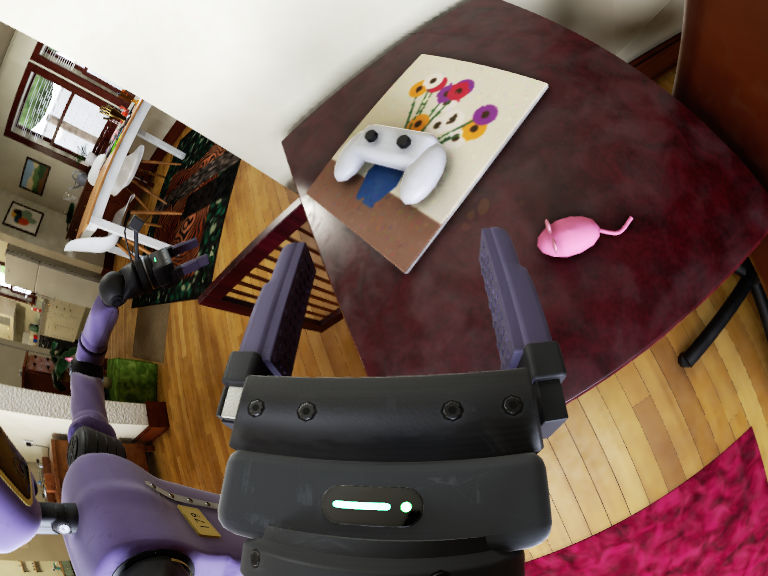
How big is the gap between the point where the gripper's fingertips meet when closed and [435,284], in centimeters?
18.9

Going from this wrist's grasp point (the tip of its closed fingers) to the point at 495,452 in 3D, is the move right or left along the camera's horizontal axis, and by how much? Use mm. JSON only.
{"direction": "right", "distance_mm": 18}

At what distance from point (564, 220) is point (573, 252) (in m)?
0.03

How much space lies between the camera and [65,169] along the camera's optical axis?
2.39m

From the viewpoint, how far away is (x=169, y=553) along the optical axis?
205 mm

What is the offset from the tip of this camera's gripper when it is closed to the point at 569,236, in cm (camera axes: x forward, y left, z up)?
(10.4, -14.7, 2.7)

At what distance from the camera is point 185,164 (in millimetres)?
2466

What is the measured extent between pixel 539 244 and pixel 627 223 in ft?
0.29

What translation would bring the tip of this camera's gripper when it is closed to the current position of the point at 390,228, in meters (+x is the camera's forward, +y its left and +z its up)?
(0.216, -0.003, 0.049)

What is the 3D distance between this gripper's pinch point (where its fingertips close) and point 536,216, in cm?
20.8

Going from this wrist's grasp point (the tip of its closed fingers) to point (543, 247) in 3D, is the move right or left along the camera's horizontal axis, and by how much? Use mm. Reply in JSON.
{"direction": "right", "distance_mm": 130}

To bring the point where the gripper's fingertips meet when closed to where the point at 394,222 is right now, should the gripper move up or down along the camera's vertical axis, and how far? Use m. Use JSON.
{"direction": "up", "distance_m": 0.055}

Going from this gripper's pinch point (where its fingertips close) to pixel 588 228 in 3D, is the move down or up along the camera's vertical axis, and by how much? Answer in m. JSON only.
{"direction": "up", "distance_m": 0.034}

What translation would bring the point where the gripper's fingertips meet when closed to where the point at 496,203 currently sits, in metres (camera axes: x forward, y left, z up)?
(0.170, -0.107, 0.068)

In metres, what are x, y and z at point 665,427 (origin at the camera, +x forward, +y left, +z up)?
(0.544, -0.705, -0.349)

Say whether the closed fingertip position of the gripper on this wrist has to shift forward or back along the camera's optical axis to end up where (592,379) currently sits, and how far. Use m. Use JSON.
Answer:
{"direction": "forward", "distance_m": 0.090}

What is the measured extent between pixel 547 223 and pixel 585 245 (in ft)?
0.12

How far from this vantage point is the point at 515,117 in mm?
300

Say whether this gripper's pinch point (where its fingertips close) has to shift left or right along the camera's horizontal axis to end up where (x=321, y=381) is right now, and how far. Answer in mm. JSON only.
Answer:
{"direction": "left", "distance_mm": 18}

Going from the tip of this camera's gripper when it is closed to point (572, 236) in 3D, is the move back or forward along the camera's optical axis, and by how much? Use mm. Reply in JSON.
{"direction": "forward", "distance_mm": 103}
